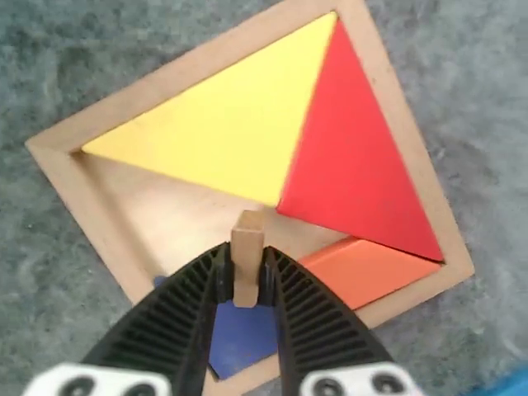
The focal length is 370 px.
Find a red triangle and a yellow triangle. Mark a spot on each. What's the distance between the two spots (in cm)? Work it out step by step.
Red triangle: at (349, 185), depth ≈ 13.4 cm
Yellow triangle: at (226, 135), depth ≈ 12.6 cm
Offset across the image ≈ 4.6 cm
Depth offset = 13.4 - 12.6 = 0.8 cm
Total distance = √(offset across the image² + depth offset²) = √(4.6² + 0.8²) = 4.7 cm
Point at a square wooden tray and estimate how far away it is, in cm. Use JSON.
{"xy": [147, 222], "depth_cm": 13.5}
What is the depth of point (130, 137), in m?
0.123
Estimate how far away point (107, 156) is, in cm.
12.3
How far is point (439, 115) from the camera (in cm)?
14.3
